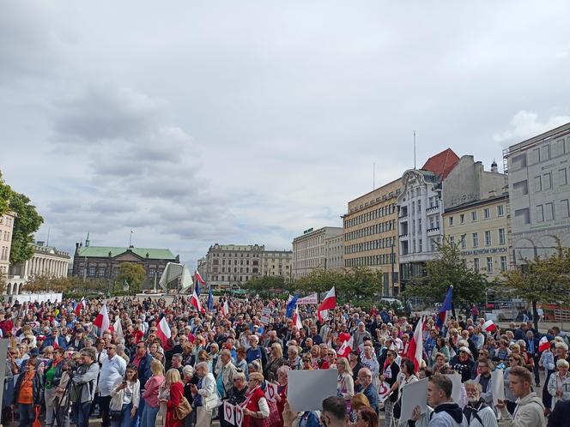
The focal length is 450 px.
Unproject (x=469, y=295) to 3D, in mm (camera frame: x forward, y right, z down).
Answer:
(30469, 12526, 5551)

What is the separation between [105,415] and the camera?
9086 mm

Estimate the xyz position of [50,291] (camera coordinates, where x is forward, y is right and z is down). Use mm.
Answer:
(66625, -34761, 11629)

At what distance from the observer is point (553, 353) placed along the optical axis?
10805mm

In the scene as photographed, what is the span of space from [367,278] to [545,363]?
4103cm

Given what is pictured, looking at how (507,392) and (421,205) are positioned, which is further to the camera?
(421,205)

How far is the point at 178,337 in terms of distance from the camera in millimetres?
13438

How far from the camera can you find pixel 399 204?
225 feet

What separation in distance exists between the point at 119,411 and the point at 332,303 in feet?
40.9

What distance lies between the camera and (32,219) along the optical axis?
7300cm

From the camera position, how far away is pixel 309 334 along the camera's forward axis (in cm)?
1755

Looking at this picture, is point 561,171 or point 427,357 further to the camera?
point 561,171

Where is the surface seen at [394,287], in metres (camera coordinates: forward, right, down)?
(68.00, 16.54, 11.22)

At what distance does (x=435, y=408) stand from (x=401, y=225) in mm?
65405

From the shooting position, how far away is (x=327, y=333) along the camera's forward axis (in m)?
16.5

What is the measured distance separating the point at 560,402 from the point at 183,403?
5.49m

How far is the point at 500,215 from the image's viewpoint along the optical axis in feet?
158

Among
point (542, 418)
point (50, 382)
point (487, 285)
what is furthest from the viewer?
point (487, 285)

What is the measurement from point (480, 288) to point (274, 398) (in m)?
27.2

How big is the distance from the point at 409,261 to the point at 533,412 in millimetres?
60672

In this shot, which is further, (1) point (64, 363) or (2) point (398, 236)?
(2) point (398, 236)

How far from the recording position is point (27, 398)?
9070 millimetres

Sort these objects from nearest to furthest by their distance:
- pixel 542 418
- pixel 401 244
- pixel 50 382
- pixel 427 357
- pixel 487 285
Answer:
pixel 542 418, pixel 50 382, pixel 427 357, pixel 487 285, pixel 401 244
